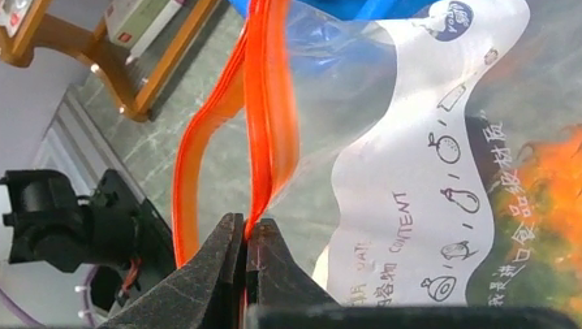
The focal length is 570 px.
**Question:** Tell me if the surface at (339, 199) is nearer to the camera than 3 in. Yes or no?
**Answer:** no

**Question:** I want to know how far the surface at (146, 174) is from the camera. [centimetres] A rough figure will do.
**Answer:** roughly 64 cm

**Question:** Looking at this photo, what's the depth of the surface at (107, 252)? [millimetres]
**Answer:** roughly 572 mm

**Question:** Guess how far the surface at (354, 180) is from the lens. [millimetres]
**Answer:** roughly 158 mm

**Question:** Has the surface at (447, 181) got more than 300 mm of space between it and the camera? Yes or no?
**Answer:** no

